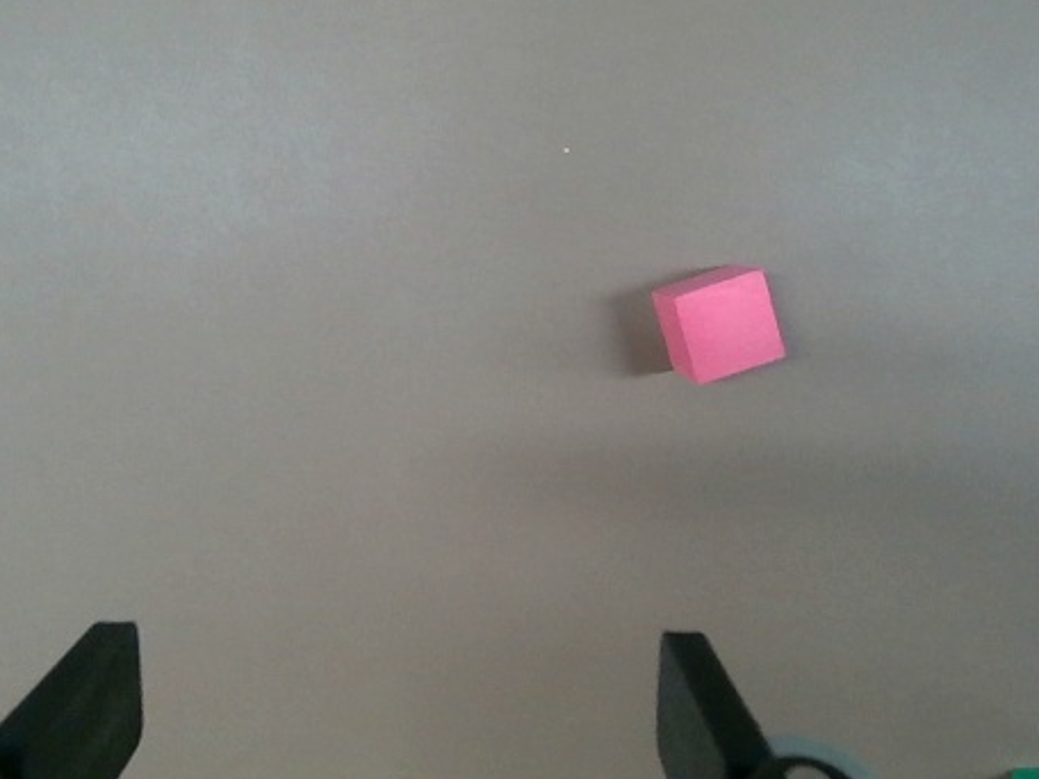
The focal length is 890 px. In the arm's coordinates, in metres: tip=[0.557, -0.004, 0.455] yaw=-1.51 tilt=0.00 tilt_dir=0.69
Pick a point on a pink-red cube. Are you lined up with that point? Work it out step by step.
Pink-red cube: pixel (718, 324)
Going straight down, the gripper lands at: (443, 378)
Offset right in the picture ≈ 0.176 m
Offset up in the picture ≈ 0.039 m
Picture right, in the arm's axes = (cos(yaw), sin(yaw)) = (cos(-1.51), sin(-1.51)) = (0.061, -0.998)
Picture up, in the arm's axes = (-sin(yaw), cos(yaw)) = (0.998, 0.061)
Move = offset right × picture right + offset up × picture up = 0.176 × (0.061, -0.998) + 0.039 × (0.998, 0.061) = (0.050, -0.173) m
Goal = tip + move = (0.557, -0.004) + (0.050, -0.173) = (0.607, -0.177) m
Distance to move = √(0.050² + (-0.173)²) = 0.180 m
Lined up (within 0.02 m)? 0.180 ≥ 0.02, so no
